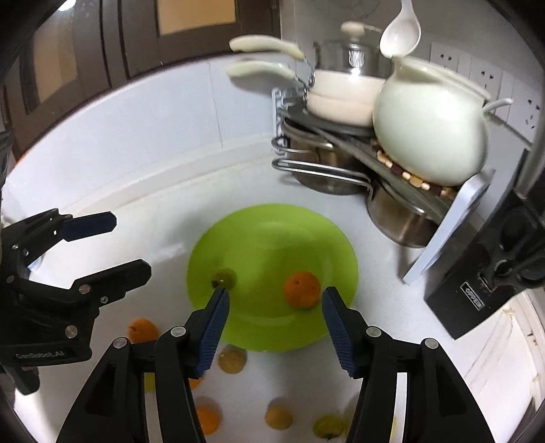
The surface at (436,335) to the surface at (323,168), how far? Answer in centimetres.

about 30.3 cm

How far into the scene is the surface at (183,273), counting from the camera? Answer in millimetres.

about 275 mm

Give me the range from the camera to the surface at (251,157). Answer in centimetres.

about 46.8 cm

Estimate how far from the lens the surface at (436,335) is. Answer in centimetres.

about 19.2 cm

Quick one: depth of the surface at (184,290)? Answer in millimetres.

about 258 mm

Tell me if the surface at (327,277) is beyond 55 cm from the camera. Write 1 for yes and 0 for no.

0

